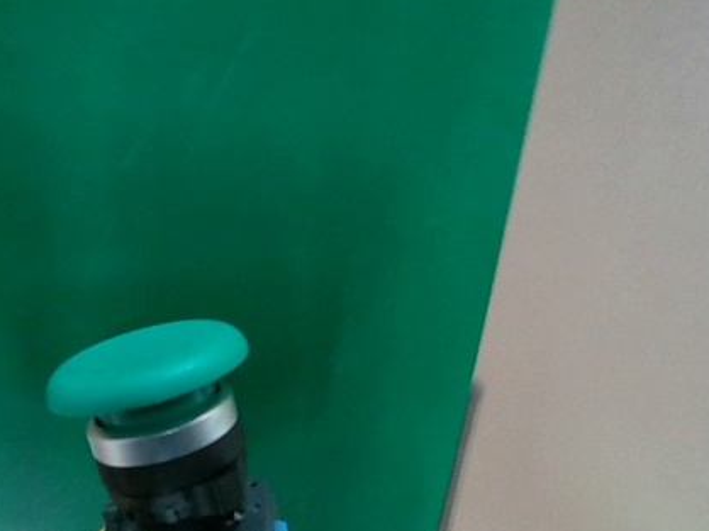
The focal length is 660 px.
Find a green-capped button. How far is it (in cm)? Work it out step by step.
Position in the image: (161, 363)
Edge pixels: (47, 392), (244, 343)
Apparent size = sqrt((244 - 47)**2 + (392 - 343)**2) = 203 px
True size ~ 3.8 cm
Distance from the camera = focal length * true size / apparent size = 660 * 3.8 / 203 = 12.4 cm
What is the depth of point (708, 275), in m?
0.316
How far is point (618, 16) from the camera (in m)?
0.267
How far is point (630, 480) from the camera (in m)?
0.338
